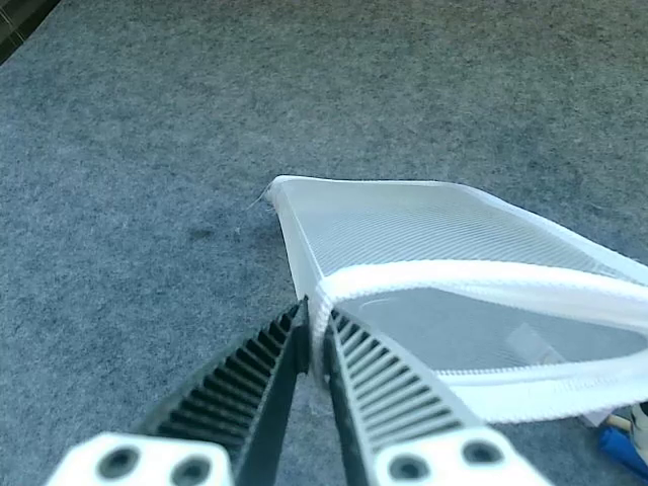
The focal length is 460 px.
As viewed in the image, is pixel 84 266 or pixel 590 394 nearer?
pixel 590 394

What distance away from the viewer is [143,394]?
282 millimetres

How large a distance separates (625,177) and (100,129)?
400 millimetres

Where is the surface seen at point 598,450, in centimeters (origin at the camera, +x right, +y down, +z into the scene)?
(14.6, 11.0, 24.4)

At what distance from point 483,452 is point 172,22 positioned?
0.46 m

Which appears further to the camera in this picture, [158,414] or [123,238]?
[123,238]

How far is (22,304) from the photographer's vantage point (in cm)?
31.8

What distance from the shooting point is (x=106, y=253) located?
32.8 cm

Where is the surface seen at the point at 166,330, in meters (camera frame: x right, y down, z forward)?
(-0.103, 0.056, 0.299)

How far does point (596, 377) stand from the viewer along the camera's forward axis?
130 mm

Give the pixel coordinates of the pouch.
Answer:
[435,243]

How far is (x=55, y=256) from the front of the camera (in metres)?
0.33

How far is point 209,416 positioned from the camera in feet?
0.29

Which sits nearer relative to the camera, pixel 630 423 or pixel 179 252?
pixel 630 423

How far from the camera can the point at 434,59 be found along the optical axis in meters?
0.38

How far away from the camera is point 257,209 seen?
332 millimetres

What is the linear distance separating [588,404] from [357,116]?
0.913 feet

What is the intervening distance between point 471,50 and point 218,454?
1.256 ft
